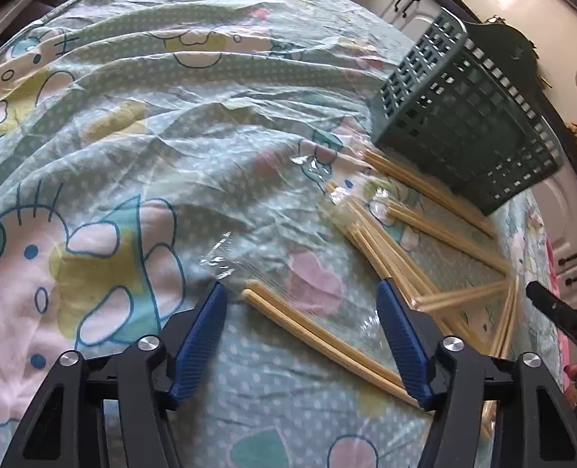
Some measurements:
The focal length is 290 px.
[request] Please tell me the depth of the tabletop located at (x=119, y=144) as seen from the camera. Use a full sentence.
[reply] The distance between the lens and the tabletop located at (x=119, y=144) is 119 mm.
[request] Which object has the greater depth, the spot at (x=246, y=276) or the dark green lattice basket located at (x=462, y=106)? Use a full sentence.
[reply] Checking the spot at (x=246, y=276) against the dark green lattice basket located at (x=462, y=106), the farther from the camera turns out to be the dark green lattice basket located at (x=462, y=106).
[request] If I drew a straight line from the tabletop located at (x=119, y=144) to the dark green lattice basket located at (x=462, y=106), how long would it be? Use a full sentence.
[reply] A string stretched from the tabletop located at (x=119, y=144) to the dark green lattice basket located at (x=462, y=106) would measure 227 mm.
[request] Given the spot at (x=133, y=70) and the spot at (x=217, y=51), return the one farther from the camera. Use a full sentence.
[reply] Between the spot at (x=133, y=70) and the spot at (x=217, y=51), the more distant from the lens is the spot at (x=217, y=51).
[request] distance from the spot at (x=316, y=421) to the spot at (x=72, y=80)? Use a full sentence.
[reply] The segment joining the spot at (x=316, y=421) and the spot at (x=72, y=80) has a length of 223 mm.
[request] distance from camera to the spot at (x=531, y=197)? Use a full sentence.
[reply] Seen from the camera, the spot at (x=531, y=197) lies at a depth of 413 mm.
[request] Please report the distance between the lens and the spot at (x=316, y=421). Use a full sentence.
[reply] The camera sees the spot at (x=316, y=421) at a depth of 110 mm.
